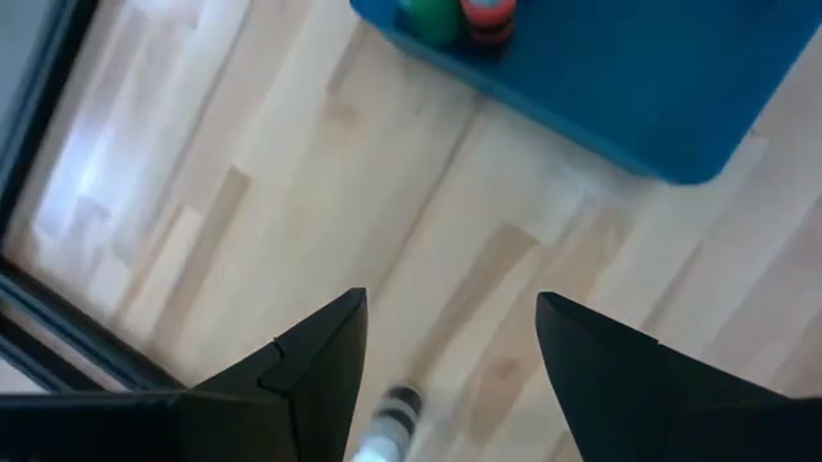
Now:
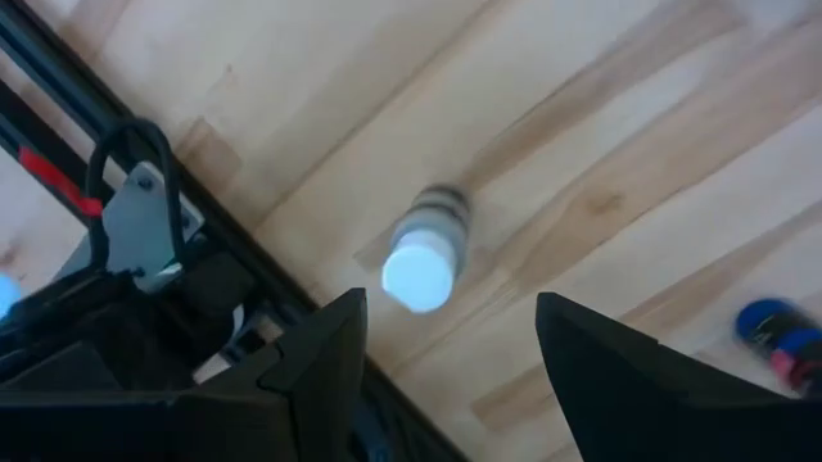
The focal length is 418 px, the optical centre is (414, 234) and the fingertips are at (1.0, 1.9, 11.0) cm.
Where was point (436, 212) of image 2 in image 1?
[386, 418]
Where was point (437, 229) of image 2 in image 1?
[384, 433]
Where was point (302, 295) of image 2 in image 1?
out of view
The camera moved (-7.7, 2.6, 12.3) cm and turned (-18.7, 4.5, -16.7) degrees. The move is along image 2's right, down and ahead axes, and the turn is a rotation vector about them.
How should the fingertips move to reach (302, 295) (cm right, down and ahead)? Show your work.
Same point in image 1: out of view, so can't triangulate
Depth ≈ 27.5 cm
Right of the camera = (x − centre x) × depth ÷ focal length = (302 − 414) × 27.5 ÷ 418 = -7.4 cm
Down from the camera = (y − centre y) × depth ÷ focal length = (295 − 234) × 27.5 ÷ 418 = 4.0 cm
Offset = (right, down, depth) − fingertips = (-7.4, 4.0, 27.5) − (1.0, 1.9, 11.0) = (-8.4, 2.1, 16.5) cm
Would the fingertips close on that exact spot? no
